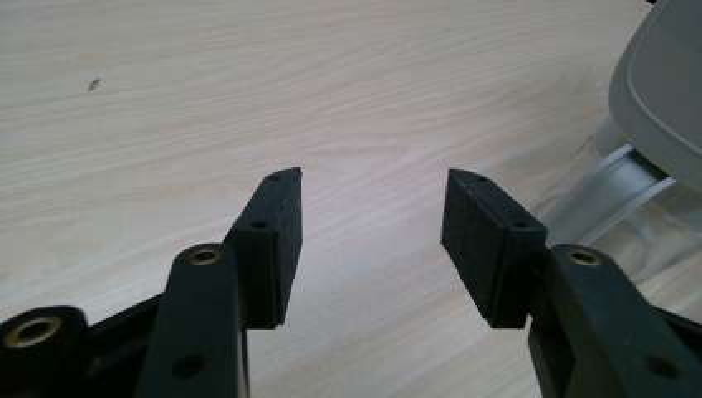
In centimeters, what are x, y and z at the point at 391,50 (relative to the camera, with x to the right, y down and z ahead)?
(3.9, -14.3, 34.5)

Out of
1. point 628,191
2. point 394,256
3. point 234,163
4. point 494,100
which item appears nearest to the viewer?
point 628,191

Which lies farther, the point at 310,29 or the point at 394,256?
the point at 310,29

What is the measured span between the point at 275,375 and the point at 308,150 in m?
0.14

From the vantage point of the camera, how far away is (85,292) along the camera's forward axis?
0.573 feet

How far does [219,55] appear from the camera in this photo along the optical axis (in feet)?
1.00

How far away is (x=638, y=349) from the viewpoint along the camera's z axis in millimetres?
50

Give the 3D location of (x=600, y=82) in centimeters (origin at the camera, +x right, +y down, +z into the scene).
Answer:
(25.1, -11.8, 35.9)

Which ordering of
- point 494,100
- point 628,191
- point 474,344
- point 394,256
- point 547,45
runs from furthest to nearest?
point 547,45, point 494,100, point 394,256, point 474,344, point 628,191

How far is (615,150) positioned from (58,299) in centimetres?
27.2

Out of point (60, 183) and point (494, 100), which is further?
point (494, 100)

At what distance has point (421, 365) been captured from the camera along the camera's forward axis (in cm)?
17.3

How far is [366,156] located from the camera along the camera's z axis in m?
0.25

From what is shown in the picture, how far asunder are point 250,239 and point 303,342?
111mm

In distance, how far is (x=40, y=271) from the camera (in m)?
0.18

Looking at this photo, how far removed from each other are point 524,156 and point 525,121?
0.149 ft

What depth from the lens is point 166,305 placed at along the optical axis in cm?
6.1

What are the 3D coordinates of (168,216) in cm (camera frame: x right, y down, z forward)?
(-10.5, 1.0, 20.6)

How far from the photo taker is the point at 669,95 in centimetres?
13.0

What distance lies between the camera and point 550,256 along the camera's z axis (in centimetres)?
7.3

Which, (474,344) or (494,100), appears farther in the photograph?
(494,100)

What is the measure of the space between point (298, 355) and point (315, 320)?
0.059 ft

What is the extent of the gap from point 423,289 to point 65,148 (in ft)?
0.78
